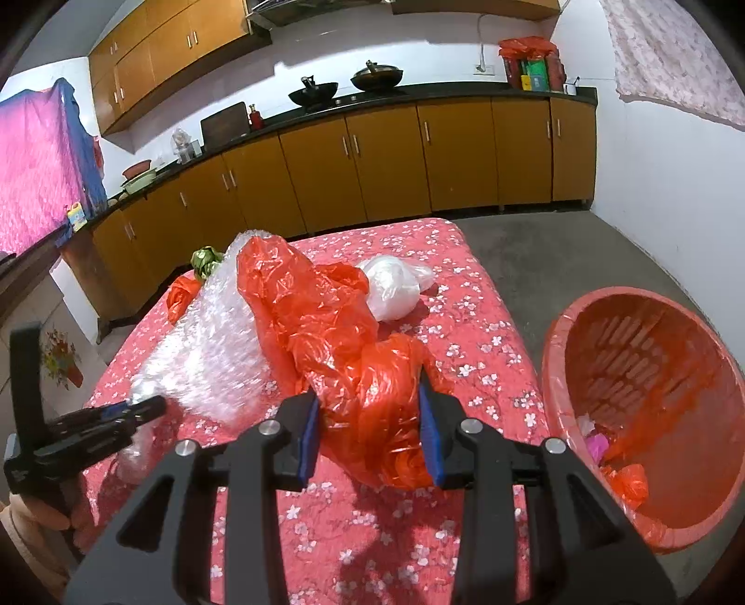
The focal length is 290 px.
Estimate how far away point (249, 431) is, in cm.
7.2
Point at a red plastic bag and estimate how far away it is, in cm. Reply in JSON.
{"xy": [185, 288], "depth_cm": 28.7}
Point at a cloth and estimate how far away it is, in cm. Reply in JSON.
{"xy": [353, 542], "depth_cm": 12.5}
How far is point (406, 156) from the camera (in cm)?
140.1
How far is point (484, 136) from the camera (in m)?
1.28
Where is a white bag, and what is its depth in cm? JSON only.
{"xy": [396, 280], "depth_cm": 24.6}
